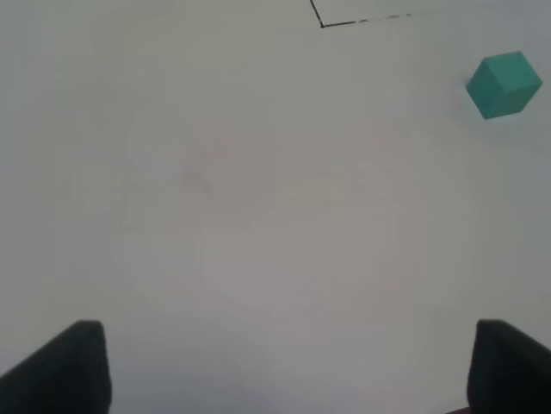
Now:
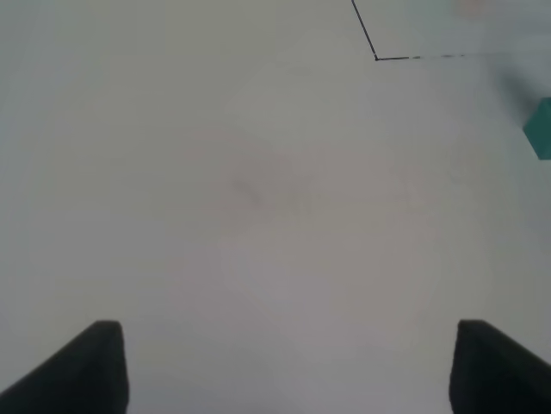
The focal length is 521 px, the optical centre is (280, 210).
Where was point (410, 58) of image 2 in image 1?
[355, 22]
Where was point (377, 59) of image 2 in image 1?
[323, 26]
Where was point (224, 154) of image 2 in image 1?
[171, 145]
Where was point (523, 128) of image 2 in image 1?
[466, 88]
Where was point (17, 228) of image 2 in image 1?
out of view
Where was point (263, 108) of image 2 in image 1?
[207, 90]
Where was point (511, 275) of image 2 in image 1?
[462, 242]
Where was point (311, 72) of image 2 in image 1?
[253, 45]
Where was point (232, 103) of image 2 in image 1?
[174, 87]
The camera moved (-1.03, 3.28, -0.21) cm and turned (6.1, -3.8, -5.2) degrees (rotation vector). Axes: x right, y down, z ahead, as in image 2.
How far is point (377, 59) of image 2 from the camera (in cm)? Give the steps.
Match in image 1: (323, 26)
Lens distortion: small
Corrected for the turn = (323, 26) rotated by (-6.1, 3.8, 5.2) degrees = (370, 91)
Parallax in y = 91 - 59 = 32 px
Pixels from centre = 91 - 210 = -119 px
Depth = (focal length · move down - pixels from centre · move ahead) / parallax = (521 · 3.28 - (-119) · (-0.21)) / 32 = (1708.88 - 24.99) / 32 = 1683.89 / 32 = 52.6 cm
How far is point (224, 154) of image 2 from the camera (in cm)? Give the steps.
Match in image 1: (171, 145)
Lens distortion: small
Corrected for the turn = (171, 145) rotated by (-6.1, 3.8, 5.2) degrees = (211, 193)
Parallax in y = 193 - 154 = 39 px
Pixels from centre = 193 - 210 = -17 px
Depth = (focal length · move down - pixels from centre · move ahead) / parallax = (521 · 3.28 - (-17) · (-0.21)) / 39 = (1708.88 - 3.57) / 39 = 1705.31 / 39 = 43.7 cm
